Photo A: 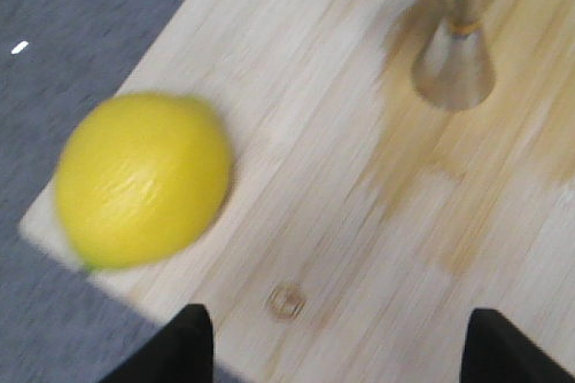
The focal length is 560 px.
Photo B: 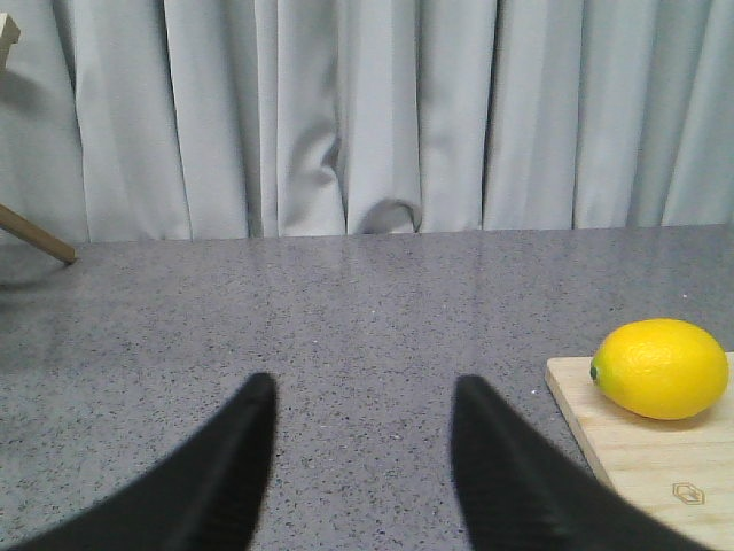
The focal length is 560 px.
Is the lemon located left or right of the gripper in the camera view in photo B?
right
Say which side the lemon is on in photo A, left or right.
left
